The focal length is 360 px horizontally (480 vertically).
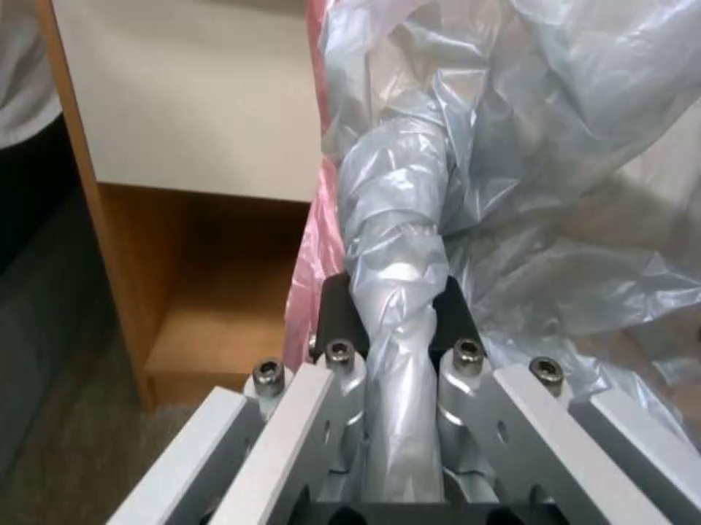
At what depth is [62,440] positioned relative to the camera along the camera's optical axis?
459mm

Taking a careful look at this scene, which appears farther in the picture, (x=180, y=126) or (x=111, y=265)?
(x=111, y=265)

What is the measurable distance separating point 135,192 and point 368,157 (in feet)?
1.239

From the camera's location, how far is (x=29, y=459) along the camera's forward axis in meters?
0.441

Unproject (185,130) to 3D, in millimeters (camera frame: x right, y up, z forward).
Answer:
(-142, 86, 308)

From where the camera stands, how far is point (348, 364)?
9.6cm

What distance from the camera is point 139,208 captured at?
41.7cm

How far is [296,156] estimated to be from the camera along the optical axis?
32.6cm

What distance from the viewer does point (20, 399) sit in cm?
44.2

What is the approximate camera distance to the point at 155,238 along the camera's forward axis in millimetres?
470

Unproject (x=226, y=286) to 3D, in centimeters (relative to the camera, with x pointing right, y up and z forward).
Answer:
(-19.7, -2.8, 57.1)

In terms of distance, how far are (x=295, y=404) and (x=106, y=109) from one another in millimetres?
313

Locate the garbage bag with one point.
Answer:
[410,240]

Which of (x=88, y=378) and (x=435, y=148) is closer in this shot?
(x=435, y=148)

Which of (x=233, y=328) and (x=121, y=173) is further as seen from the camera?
(x=233, y=328)

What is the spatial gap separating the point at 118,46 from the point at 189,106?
57 millimetres

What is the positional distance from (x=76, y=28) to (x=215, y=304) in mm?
331

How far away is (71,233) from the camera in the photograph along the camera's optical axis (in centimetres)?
51.8
